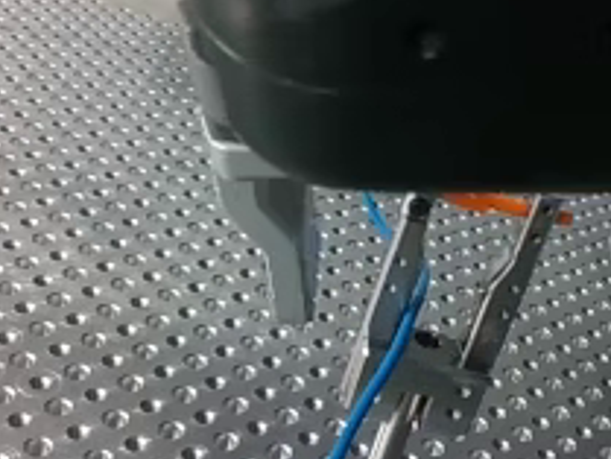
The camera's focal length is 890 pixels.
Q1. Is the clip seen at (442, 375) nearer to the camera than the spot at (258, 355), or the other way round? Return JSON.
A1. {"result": "clip seen at (442, 375)"}

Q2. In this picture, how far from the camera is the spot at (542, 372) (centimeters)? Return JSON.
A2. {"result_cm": 40.8}

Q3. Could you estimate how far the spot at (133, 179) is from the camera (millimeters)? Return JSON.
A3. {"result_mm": 476}

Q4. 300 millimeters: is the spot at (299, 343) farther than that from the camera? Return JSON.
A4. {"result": true}

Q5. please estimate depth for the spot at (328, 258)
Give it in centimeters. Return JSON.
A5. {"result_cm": 45.2}

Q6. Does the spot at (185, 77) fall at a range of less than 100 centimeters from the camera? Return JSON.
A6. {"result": true}

